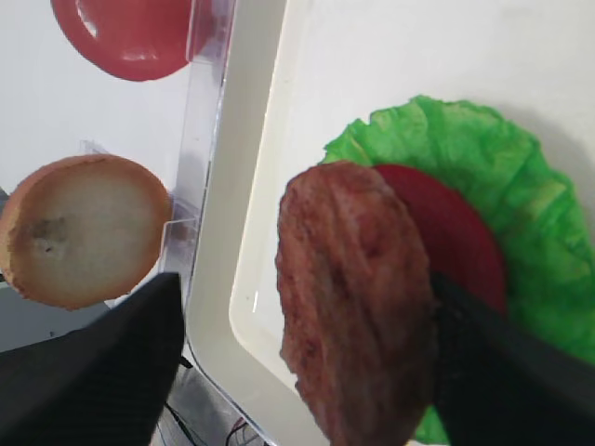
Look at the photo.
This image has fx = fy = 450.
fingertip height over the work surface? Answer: About 8.2 cm.
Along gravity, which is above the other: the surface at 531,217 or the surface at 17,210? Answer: The surface at 17,210.
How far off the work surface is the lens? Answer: About 17.1 cm.
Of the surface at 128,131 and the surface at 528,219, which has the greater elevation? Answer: The surface at 528,219.
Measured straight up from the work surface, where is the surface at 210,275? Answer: About 1.8 cm.
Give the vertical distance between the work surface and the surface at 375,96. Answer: About 0.0 cm.
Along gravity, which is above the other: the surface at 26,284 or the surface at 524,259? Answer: The surface at 26,284.
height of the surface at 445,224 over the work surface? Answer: About 3.6 cm.
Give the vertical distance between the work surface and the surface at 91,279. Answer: About 5.7 cm.
